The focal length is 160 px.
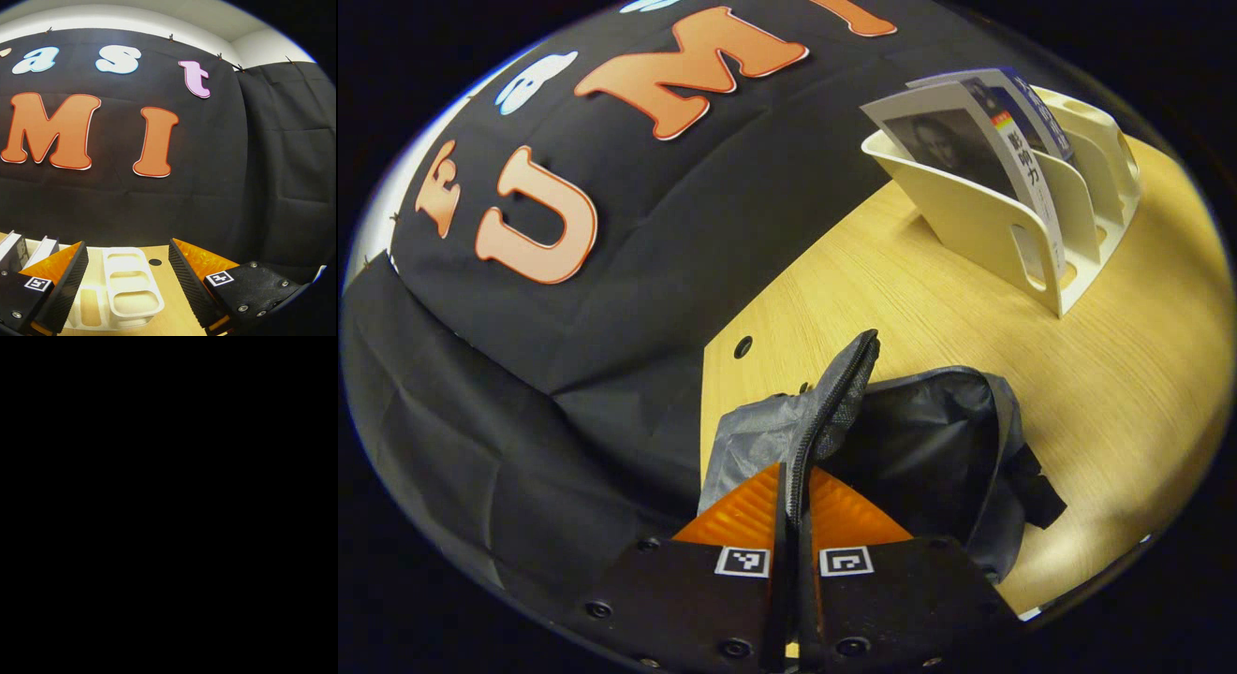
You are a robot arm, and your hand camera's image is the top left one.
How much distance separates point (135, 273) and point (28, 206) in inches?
19.76

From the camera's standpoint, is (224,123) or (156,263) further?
(224,123)

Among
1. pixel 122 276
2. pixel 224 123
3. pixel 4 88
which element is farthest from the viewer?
pixel 224 123

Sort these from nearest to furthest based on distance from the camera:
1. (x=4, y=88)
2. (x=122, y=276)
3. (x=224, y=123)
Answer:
(x=122, y=276) < (x=4, y=88) < (x=224, y=123)

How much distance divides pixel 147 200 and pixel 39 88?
2.203 feet

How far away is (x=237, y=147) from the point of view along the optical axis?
0.811m

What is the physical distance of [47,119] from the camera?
419mm

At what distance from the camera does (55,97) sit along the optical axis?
0.423 meters

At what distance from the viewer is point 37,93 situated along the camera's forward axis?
38.8cm

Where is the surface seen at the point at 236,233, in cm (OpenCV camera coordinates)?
(47.2, 45.0, 89.7)

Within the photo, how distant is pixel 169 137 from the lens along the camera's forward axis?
2.078ft

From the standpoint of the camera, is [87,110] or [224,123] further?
[224,123]

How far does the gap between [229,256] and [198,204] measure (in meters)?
0.578

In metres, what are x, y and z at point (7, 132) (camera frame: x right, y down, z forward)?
(-0.564, -0.169, 0.348)

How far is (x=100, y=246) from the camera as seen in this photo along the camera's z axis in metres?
0.581

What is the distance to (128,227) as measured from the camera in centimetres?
61.6

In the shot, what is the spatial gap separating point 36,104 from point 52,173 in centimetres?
31.2

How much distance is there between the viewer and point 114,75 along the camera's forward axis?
518 mm

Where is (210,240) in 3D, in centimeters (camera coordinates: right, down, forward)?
(27.5, 45.9, 81.9)

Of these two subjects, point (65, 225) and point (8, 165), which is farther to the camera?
point (65, 225)

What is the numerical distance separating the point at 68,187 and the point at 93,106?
0.348 metres

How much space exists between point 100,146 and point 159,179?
269 millimetres

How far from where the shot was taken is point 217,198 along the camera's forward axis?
0.782 metres
